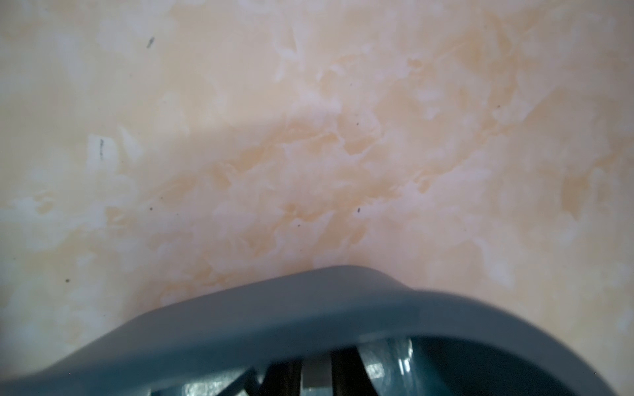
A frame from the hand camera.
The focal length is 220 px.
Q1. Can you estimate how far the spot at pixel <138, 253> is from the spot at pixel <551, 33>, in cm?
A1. Straight line: 21.9 centimeters.

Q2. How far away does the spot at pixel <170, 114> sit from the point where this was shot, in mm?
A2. 97 millimeters from the camera.

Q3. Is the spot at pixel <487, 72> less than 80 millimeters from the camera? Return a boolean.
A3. false

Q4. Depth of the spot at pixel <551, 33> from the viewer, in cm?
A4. About 11.0 centimeters from the camera.

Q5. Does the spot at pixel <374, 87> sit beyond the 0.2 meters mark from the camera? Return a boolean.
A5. false

